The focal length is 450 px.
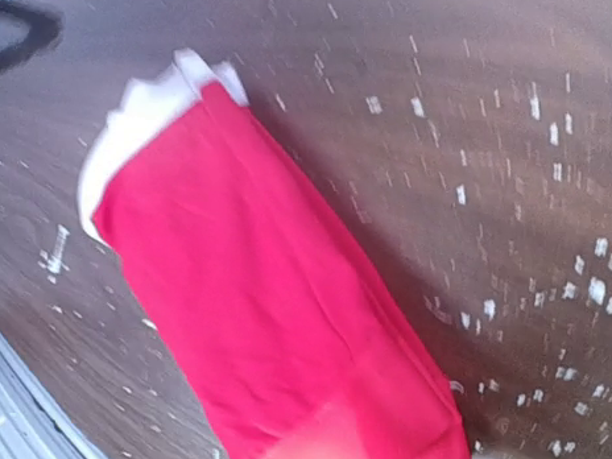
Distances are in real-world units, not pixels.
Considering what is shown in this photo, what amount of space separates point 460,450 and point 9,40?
534mm

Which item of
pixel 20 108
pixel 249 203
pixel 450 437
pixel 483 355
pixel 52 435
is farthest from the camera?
pixel 20 108

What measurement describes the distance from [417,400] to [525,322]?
4.8cm

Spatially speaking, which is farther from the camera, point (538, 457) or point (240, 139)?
point (240, 139)

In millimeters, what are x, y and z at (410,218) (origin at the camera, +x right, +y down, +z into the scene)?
(40, -4, 167)

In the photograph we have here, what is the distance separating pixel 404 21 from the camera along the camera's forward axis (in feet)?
0.59

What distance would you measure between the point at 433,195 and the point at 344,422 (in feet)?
0.29

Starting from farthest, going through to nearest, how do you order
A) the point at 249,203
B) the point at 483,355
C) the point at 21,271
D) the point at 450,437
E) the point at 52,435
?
1. the point at 21,271
2. the point at 52,435
3. the point at 249,203
4. the point at 483,355
5. the point at 450,437

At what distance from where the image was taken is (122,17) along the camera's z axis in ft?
0.92

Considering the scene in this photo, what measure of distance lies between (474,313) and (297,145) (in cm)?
10.2

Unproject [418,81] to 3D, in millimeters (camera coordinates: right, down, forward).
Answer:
(47, -61, 174)

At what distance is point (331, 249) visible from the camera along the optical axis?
0.15 metres

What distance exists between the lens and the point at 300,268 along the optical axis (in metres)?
0.16

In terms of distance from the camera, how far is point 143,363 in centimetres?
21.6

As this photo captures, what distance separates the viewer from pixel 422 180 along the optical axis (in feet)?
0.55

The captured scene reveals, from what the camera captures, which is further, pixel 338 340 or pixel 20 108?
pixel 20 108

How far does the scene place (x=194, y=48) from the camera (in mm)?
237

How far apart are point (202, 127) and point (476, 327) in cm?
13.8

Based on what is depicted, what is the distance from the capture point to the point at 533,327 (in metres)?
0.14

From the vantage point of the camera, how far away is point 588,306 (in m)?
0.13

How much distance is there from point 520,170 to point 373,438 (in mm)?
107

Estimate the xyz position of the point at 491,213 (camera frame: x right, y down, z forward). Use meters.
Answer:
(0.067, -0.006, 0.154)
